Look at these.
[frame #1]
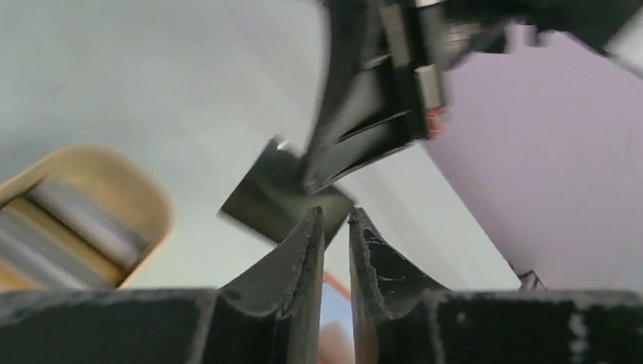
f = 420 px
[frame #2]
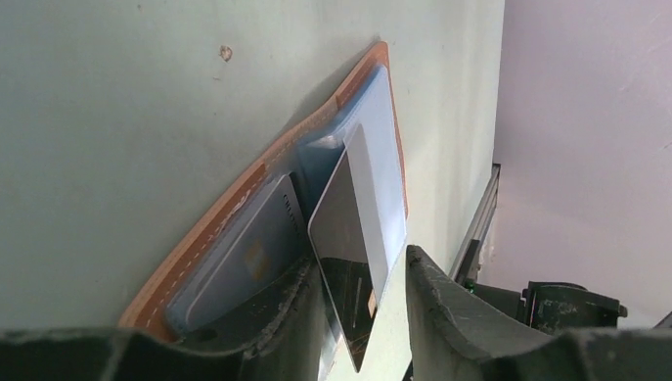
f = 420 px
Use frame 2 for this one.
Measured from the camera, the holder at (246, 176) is 12 cm away.
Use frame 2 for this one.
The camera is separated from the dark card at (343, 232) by 15 cm.
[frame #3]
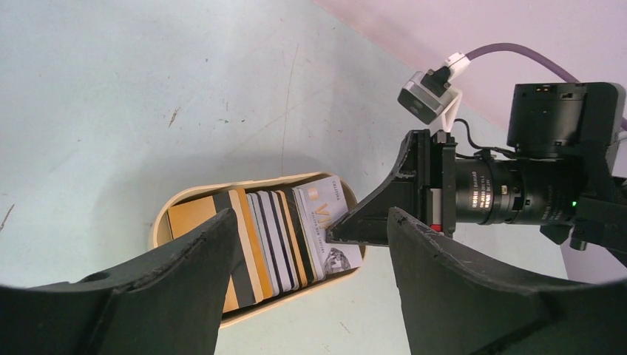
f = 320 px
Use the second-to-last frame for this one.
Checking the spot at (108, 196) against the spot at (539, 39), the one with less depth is the spot at (108, 196).
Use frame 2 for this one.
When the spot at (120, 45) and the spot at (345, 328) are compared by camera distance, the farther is the spot at (345, 328).
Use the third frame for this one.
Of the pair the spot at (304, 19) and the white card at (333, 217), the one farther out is the spot at (304, 19).
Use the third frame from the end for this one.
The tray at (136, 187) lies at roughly 35 cm from the camera.
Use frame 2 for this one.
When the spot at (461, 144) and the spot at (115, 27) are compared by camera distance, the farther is the spot at (461, 144).
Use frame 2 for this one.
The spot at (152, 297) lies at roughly 9 cm from the camera.
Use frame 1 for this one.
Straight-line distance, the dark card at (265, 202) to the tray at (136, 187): 16 cm.
